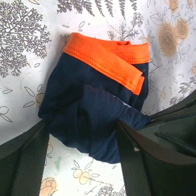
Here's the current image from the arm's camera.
**Question:** how much further forward from the fingertips to the orange waistband at (x=103, y=59)
Reply in plain English.
**Answer:** It's 3.9 cm.

**Question:** Side of the orange waistband at (x=103, y=59) with respect to the end effector: left or right? Reply in plain English.
**Answer:** Right.

